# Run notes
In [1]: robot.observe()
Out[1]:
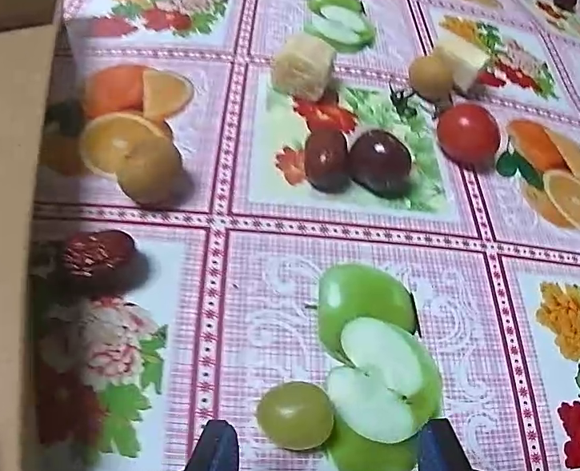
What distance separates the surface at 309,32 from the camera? about 0.304 meters
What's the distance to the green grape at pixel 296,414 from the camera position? about 0.144 meters
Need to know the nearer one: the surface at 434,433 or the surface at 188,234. the surface at 434,433
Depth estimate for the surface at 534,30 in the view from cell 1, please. about 0.374 meters
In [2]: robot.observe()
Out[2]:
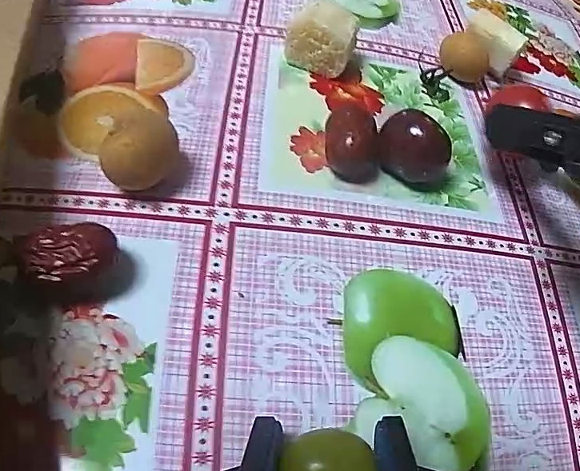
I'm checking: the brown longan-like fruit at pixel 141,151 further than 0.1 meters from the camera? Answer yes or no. yes
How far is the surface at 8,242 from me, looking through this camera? about 0.148 meters
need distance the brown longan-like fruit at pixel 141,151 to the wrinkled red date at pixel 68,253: about 0.042 meters
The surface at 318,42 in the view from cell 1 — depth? about 0.255 meters
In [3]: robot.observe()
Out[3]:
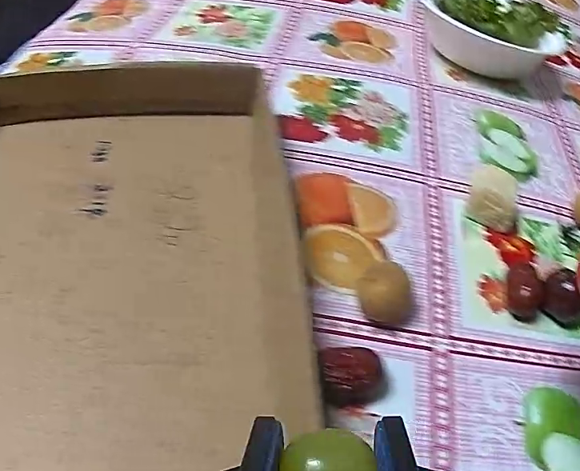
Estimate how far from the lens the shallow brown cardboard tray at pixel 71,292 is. about 0.217 meters
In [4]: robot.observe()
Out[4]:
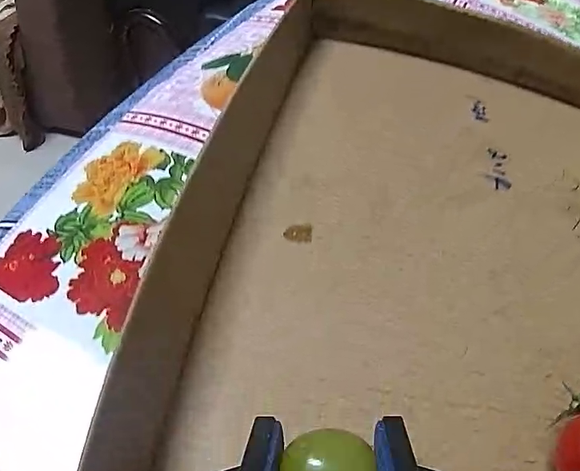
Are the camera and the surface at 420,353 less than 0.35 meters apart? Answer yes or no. yes
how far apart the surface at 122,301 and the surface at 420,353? about 0.103 meters
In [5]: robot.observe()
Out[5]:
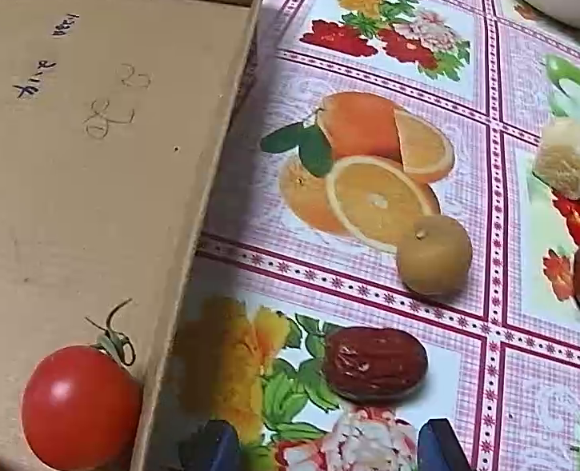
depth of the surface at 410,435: about 0.140 meters
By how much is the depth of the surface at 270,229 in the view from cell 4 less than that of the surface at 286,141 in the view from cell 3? 0.135 meters
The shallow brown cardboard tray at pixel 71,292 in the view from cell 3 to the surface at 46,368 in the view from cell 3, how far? about 0.041 meters
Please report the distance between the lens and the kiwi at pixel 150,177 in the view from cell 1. about 0.192 meters
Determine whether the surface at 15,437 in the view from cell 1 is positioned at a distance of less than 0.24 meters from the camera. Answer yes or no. yes
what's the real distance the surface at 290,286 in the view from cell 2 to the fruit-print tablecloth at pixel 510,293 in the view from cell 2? about 0.082 meters
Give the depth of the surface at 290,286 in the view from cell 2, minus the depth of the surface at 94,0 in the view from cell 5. -0.090 meters
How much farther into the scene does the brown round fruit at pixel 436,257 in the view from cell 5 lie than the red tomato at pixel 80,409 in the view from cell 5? about 0.054 meters
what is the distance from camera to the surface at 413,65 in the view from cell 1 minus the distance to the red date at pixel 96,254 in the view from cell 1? about 0.105 meters
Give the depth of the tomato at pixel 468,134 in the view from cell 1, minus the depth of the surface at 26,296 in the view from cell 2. 0.097 meters
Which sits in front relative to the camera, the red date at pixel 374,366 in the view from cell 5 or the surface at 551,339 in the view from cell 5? the red date at pixel 374,366 in the view from cell 5
